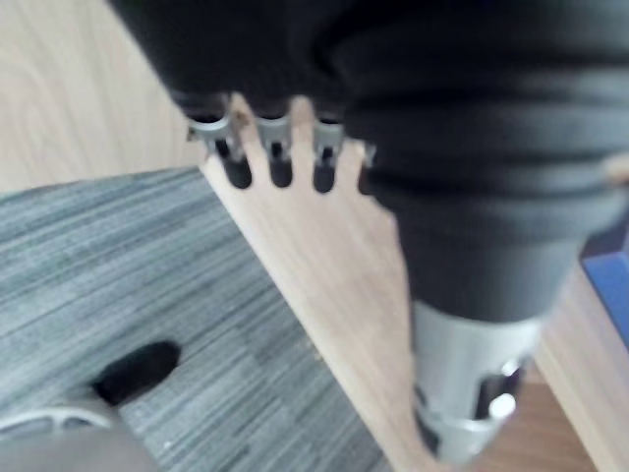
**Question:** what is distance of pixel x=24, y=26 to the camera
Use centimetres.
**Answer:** About 22.2 centimetres.

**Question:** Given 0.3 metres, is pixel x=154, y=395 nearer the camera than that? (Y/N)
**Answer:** N

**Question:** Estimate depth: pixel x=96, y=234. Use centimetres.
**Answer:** That's 51.4 centimetres.

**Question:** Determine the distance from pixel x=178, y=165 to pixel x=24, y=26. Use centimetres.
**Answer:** It comes to 33.2 centimetres.

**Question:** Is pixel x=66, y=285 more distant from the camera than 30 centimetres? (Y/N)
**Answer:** Y

